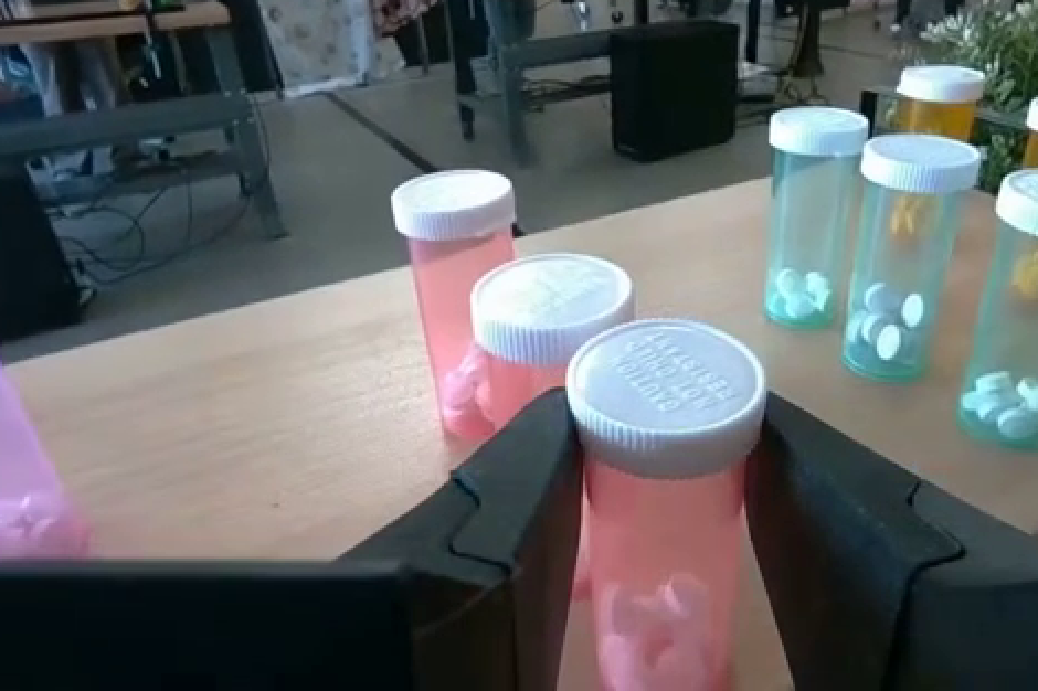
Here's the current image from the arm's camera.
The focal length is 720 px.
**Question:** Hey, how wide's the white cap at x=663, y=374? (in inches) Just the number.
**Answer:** 1.0

